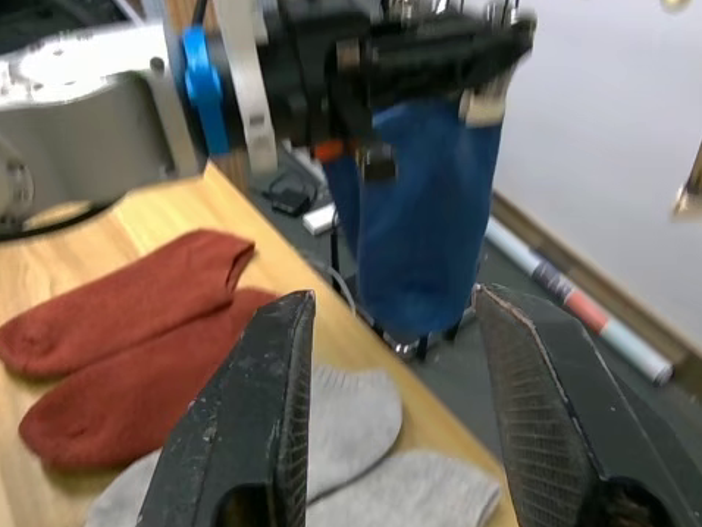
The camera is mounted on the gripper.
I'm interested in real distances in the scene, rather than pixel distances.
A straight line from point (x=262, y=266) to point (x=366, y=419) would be 0.17 m long.
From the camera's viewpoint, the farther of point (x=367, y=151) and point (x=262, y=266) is point (x=262, y=266).
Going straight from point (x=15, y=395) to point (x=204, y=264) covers 0.16 m.
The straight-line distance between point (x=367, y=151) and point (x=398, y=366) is 0.20 m.
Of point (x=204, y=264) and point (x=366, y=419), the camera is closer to point (x=366, y=419).
